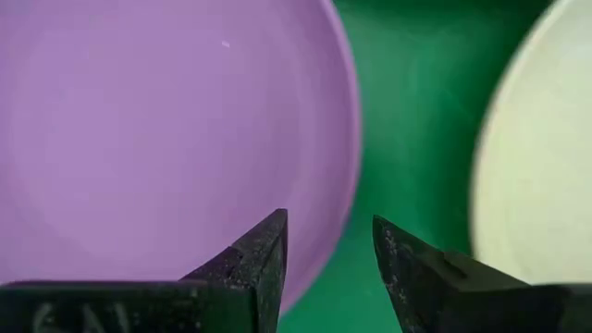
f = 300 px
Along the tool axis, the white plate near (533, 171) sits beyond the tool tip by 0.4 inches.
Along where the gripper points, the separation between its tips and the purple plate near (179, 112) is 1.7 inches.
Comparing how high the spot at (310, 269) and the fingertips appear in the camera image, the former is lower.
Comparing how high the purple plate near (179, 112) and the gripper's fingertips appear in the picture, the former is higher.
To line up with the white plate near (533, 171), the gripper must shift right.
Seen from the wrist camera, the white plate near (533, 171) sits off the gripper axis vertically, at 0.6 inches up.
